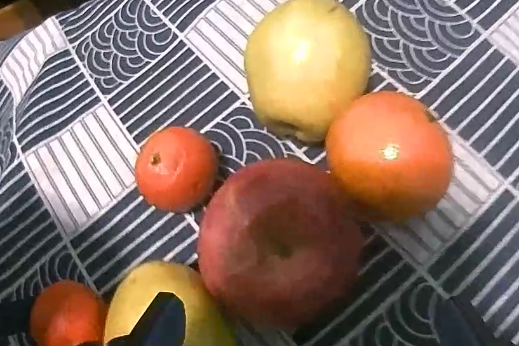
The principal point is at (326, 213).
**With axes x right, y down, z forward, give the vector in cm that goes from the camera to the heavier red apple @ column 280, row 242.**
(-1.2, 1.6, 14.7)

